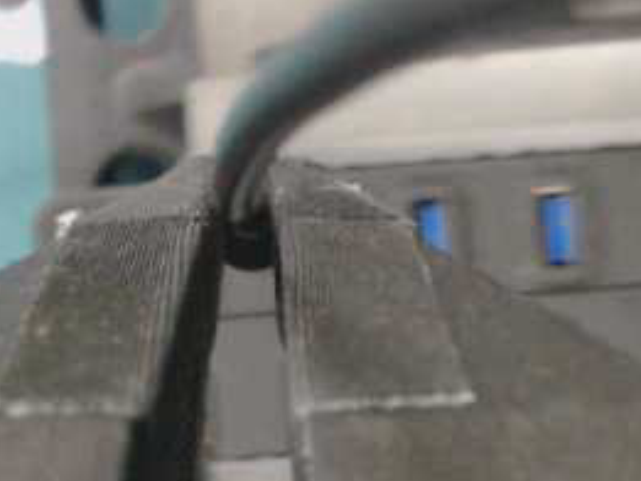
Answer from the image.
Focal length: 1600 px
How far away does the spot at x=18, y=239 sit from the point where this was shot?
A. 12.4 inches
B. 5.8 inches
A.
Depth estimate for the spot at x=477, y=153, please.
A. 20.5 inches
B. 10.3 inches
B.
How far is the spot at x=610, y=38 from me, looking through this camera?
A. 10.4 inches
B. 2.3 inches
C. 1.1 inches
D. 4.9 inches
A.
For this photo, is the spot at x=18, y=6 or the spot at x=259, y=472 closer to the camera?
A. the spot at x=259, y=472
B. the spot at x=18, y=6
A.
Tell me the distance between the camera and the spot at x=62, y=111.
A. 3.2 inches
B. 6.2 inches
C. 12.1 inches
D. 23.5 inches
C.
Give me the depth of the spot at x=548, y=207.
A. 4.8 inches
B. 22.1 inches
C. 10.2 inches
C.
